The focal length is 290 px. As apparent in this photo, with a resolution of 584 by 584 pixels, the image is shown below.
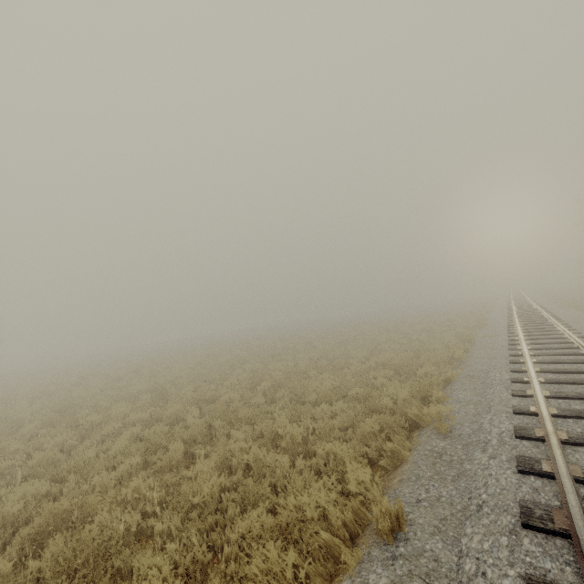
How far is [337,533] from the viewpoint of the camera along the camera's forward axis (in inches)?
145

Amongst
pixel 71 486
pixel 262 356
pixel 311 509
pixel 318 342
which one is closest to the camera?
pixel 311 509

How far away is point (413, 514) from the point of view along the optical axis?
3.71 metres

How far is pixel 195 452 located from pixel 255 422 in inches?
67.9

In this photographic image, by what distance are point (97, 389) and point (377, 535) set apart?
15.9 meters

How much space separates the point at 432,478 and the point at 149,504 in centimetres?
483

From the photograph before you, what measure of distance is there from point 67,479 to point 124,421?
3.55 m

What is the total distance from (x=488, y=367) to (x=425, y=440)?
5.74m

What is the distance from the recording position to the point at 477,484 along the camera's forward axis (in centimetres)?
400

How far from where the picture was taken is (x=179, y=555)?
4.00 metres

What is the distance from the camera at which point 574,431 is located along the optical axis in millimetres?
4848

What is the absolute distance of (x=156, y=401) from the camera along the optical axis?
1108cm

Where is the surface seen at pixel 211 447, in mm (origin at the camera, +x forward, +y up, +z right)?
(7754, -4131, -2144)

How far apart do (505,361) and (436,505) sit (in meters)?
7.68

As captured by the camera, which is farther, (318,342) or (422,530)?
(318,342)

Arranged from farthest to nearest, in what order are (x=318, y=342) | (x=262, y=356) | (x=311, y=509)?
(x=318, y=342)
(x=262, y=356)
(x=311, y=509)

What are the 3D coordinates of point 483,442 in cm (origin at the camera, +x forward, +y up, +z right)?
(507, -260, 332)

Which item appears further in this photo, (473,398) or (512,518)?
(473,398)

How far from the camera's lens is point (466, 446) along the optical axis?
16.7 feet

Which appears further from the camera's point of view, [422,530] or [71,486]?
[71,486]

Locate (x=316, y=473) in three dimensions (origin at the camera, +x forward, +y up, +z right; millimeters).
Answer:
(5664, -3513, 469)

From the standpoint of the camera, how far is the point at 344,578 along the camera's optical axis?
3.14 m

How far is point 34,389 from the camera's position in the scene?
1816 centimetres
